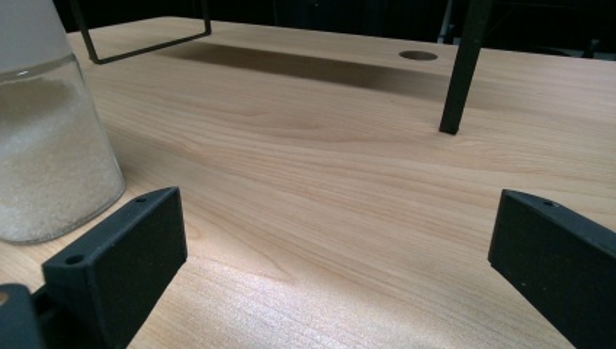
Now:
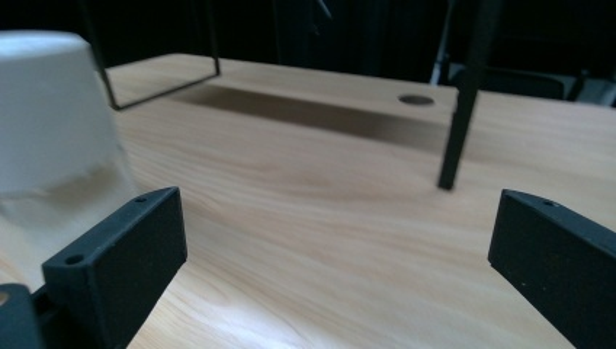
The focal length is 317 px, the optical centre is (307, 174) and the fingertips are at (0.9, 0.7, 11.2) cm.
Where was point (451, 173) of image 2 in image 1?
[454, 119]
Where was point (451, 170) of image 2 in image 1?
[454, 117]
